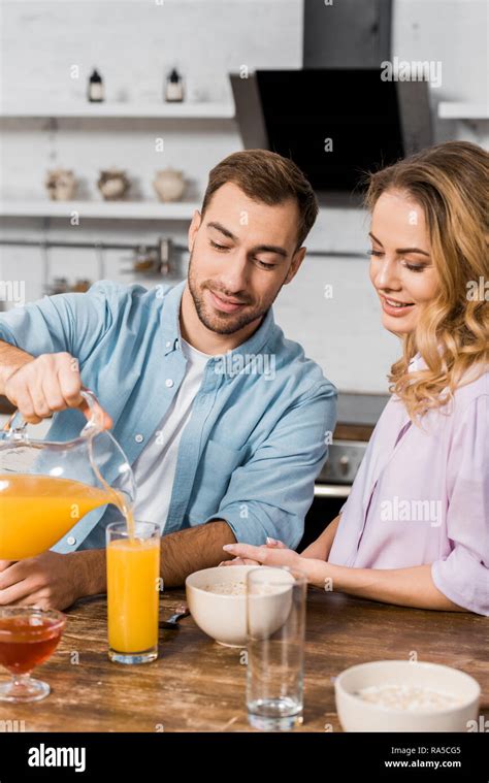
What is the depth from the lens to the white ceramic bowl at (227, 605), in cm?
130.7
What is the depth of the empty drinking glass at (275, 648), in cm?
111.5
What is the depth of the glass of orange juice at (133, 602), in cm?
127.7
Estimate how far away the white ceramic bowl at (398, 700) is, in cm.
105.4
